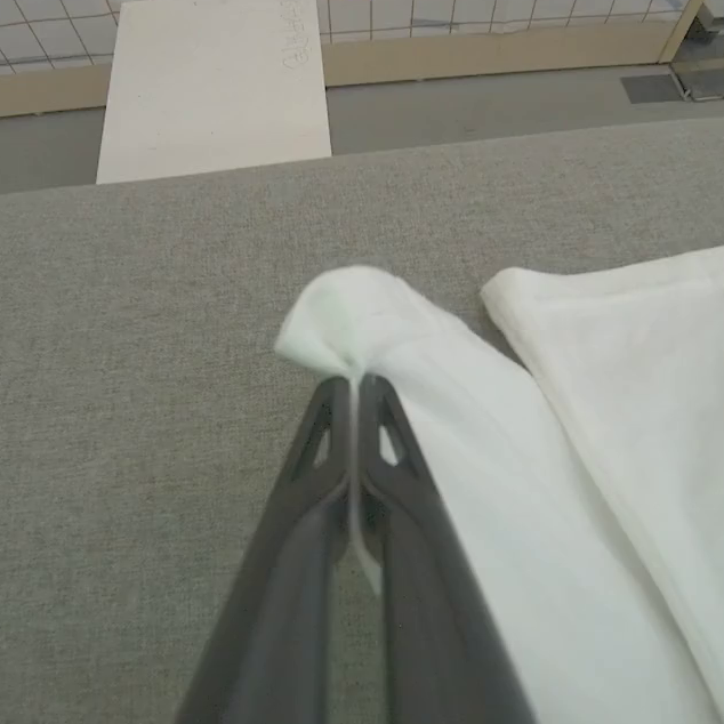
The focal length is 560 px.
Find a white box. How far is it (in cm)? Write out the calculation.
Pixel: (212, 80)
Endpoints: (109, 93), (324, 71)
Size in the image = sqrt((324 - 109)**2 + (93 - 71)**2) = 216 px
Real size ~ 22.5 cm
Depth = focal length * real size / size in the image = 560 * 22.5 / 216 = 58.3 cm
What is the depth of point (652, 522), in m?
0.160
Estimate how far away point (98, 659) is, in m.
0.153
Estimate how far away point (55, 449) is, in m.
0.181
